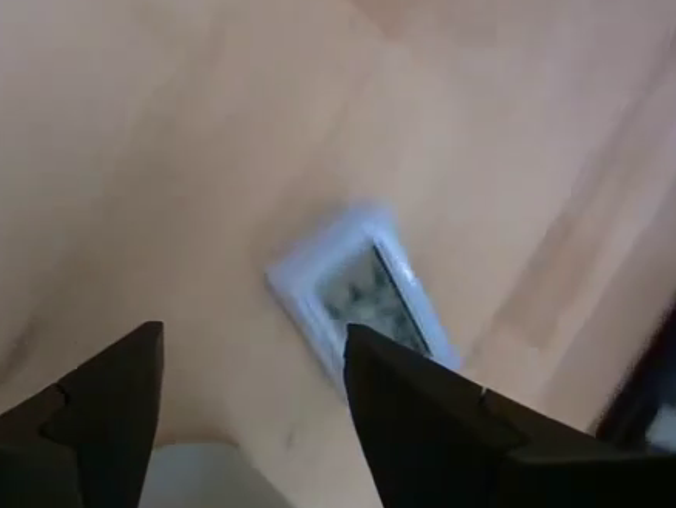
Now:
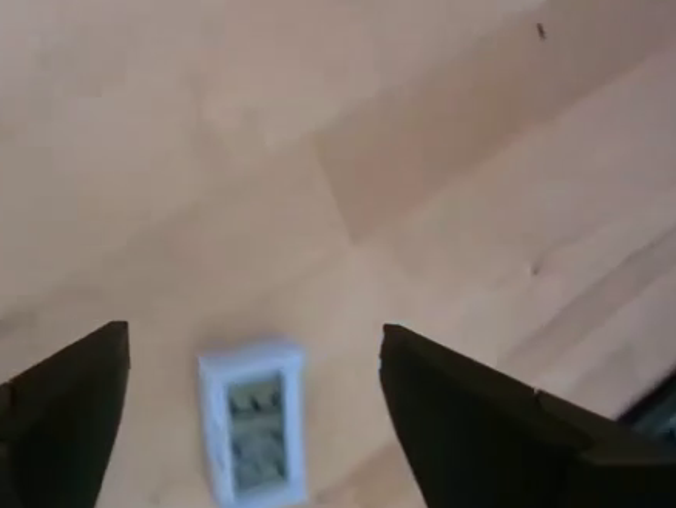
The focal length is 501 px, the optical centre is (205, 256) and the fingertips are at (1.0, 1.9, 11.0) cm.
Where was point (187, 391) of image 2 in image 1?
[274, 308]
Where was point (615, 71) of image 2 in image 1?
out of view
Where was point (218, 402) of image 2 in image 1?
[312, 309]
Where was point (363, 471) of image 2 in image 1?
[511, 301]
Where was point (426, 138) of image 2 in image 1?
out of view
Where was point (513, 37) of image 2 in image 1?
out of view
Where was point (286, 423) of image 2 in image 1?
[404, 295]
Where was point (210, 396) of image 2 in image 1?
[300, 306]
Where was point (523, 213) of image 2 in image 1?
out of view
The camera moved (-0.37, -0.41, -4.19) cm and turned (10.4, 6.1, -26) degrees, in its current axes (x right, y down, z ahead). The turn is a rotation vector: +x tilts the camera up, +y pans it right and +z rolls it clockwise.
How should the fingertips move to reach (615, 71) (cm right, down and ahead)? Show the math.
In image 1: out of view, so can't triangulate
Depth by eye ≈ 22.8 cm
Right of the camera ≈ 18.9 cm
Down from the camera ≈ -8.5 cm
From the fingertips = (right, down, depth) - fingertips = (18.9, -8.5, 22.8) - (1.0, 1.9, 11.0) = (17.9, -10.4, 11.8) cm
Between the fingers? no
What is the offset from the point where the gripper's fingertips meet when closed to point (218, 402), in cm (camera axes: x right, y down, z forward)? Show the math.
In image 1: (312, 309)
Lens distortion: small
Without the rotation = (312, 309) rotated by (-10.4, -6.1, 26) degrees = (207, 431)
Disparity in y = 431 - 402 = 29 px
Pixels from centre = 431 - 256 = 175 px
Depth = (focal length × move down - pixels from centre × move ahead) / disparity = (501 × (-0.41) - 175 × (-4.19)) / 29 = (-205.41 - (-733.25)) / 29 = 527.84 / 29 = 18.2 cm
Right of the camera = (x - centre x) × depth / focal length = (218 - 205) × 18.2 / 501 = 0.5 cm
Down from the camera = (y - centre y) × depth / focal length = (402 - 256) × 18.2 / 501 = 5.3 cm
From the fingertips = (right, down, depth) - fingertips = (0.5, 5.3, 18.2) - (1.0, 1.9, 11.0) = (-0.5, 3.4, 7.2) cm
Between the fingers? no
